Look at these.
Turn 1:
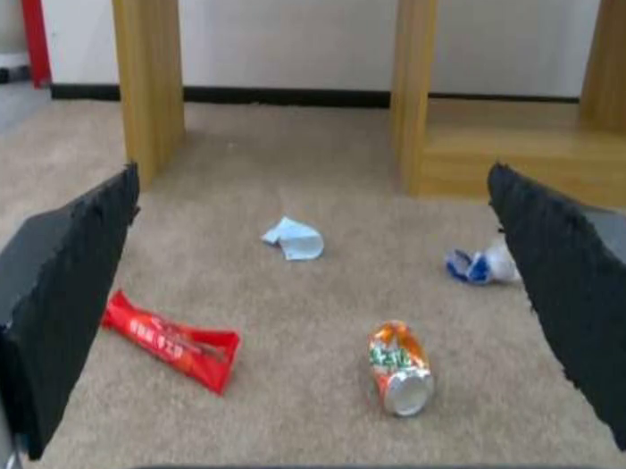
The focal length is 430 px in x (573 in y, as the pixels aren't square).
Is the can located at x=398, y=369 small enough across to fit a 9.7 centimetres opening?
Yes.
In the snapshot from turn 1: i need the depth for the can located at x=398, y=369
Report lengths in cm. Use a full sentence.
The can located at x=398, y=369 sits 53.8 centimetres from the camera.
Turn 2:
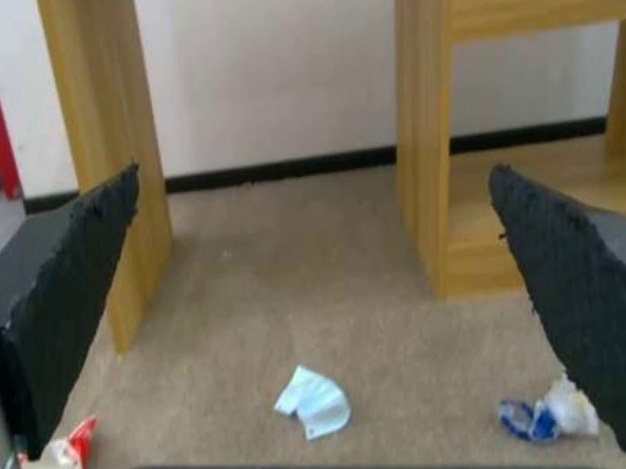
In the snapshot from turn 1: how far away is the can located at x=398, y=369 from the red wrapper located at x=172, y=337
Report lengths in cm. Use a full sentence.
The distance from the red wrapper located at x=172, y=337 to the can located at x=398, y=369 is 30.4 centimetres.
